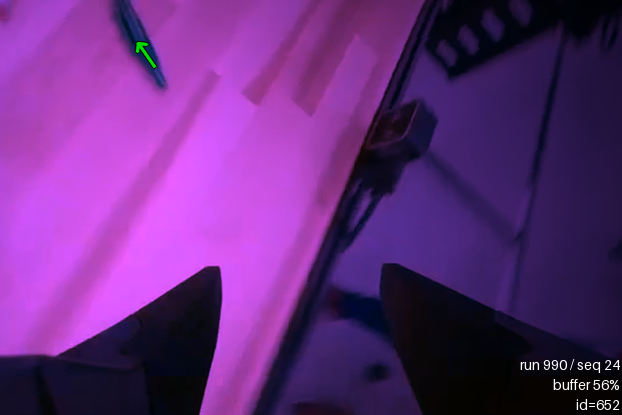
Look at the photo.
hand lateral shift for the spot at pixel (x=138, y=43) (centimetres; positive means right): -9.5
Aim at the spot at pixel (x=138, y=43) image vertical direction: up
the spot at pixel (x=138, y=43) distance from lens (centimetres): 25.3
